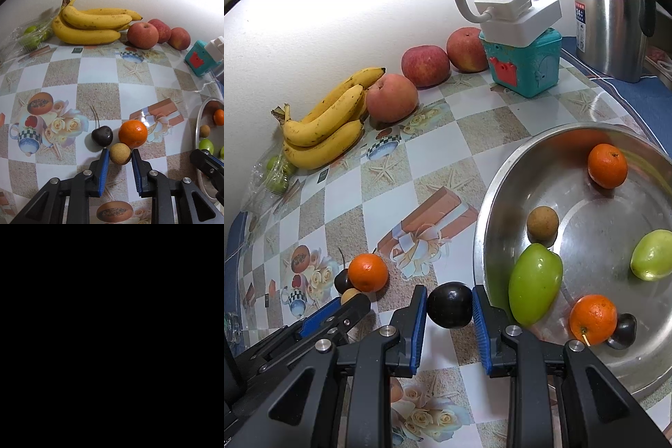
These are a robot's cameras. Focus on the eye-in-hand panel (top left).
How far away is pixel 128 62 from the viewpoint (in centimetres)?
20.3

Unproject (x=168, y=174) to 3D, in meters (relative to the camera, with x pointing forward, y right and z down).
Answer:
(0.138, 0.088, 0.096)

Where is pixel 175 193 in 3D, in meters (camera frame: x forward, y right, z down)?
(0.055, 0.046, 0.059)

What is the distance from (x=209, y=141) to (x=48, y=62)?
34.4cm

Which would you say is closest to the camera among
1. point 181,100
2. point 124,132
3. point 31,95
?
point 124,132

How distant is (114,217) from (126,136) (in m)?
0.123

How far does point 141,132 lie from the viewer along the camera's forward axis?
0.124 metres

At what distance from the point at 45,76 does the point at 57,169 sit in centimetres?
15.8

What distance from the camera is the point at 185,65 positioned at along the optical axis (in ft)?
0.790

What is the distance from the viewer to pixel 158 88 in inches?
7.47

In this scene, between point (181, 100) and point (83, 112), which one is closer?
point (83, 112)

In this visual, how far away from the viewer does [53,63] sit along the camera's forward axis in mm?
185

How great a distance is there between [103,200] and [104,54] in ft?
0.822

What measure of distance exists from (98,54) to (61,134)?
0.531 ft

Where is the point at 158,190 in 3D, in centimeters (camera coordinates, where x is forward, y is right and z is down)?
(5.4, 3.0, 5.0)

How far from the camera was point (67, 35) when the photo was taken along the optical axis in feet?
0.614

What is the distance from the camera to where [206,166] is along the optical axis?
0.236 ft

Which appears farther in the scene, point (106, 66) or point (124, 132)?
point (106, 66)

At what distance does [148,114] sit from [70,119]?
0.118 meters

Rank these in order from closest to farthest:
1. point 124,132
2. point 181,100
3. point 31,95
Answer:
point 124,132
point 31,95
point 181,100

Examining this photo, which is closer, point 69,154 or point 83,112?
point 69,154

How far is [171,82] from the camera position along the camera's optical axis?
201 mm

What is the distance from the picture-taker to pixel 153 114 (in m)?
0.171
